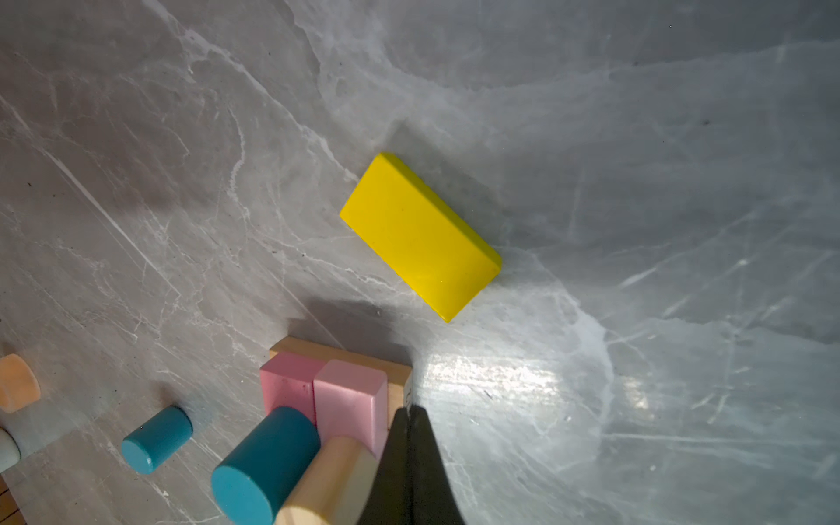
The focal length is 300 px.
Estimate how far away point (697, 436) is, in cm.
11.1
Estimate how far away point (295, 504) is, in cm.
10.3
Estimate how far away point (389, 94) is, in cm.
11.7
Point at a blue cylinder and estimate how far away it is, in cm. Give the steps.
Pixel: (164, 432)
Opposite edges: (143, 423), (171, 455)
Apparent size = √((171 - 143)² + (455 - 423)²) = 43 px
Actual size ≈ 2.9 cm
Distance = focal length · actual size / apparent size = 300 · 2.9 / 43 = 20.2 cm
